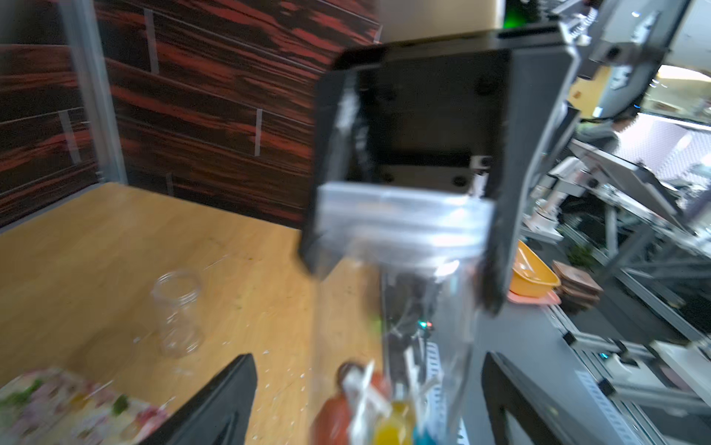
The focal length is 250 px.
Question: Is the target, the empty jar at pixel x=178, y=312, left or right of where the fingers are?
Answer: left

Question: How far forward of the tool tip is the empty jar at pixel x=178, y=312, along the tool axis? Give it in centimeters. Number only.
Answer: 18.2

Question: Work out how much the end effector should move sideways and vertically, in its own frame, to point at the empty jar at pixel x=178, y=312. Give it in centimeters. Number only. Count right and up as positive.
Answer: [-24.6, -15.6]

